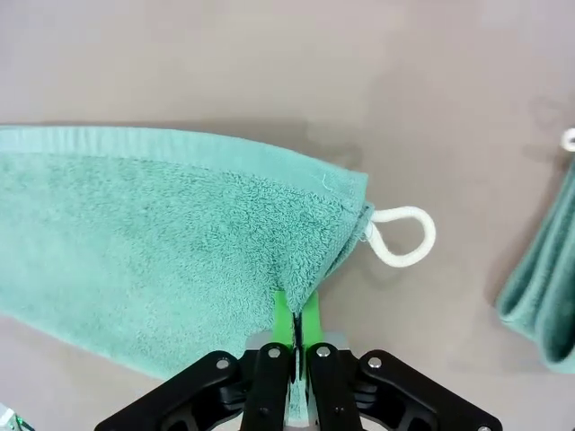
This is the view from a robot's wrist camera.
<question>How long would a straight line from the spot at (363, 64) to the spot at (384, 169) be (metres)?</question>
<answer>0.060 metres</answer>
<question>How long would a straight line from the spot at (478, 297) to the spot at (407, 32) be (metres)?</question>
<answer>0.175 metres</answer>
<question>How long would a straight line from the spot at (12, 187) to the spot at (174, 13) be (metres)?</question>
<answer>0.182 metres</answer>
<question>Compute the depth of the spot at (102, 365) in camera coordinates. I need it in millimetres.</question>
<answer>235 millimetres</answer>
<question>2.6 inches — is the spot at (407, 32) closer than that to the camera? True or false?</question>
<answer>false</answer>
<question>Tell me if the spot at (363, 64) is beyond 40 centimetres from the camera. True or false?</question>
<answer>false</answer>
